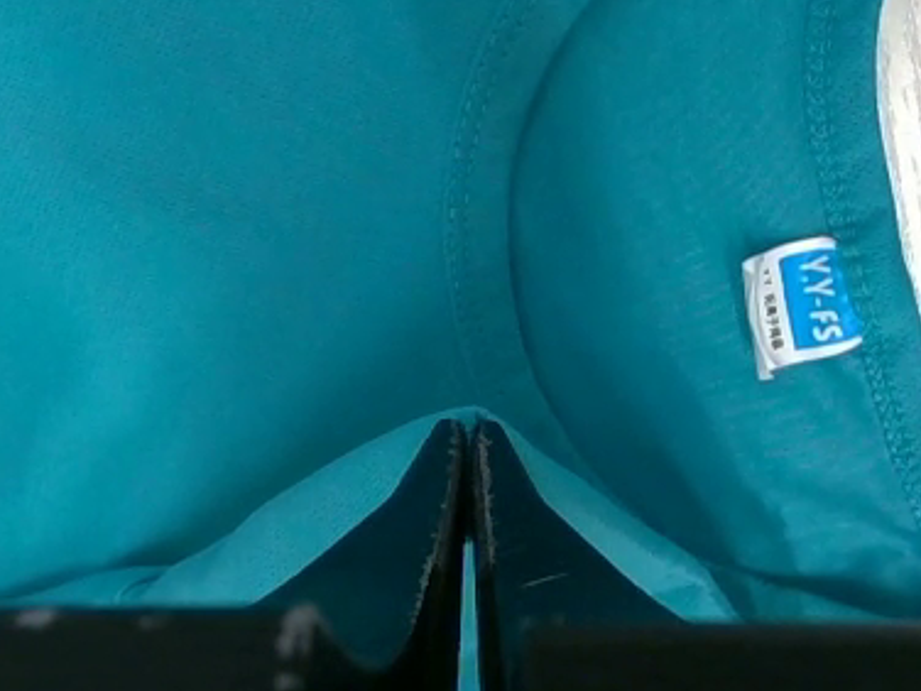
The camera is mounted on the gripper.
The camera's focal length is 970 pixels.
> What would you say the width of the small white label located at (802, 305) is in mm? A rough figure will do.
Measured across, the small white label located at (802, 305) comes to 21 mm.
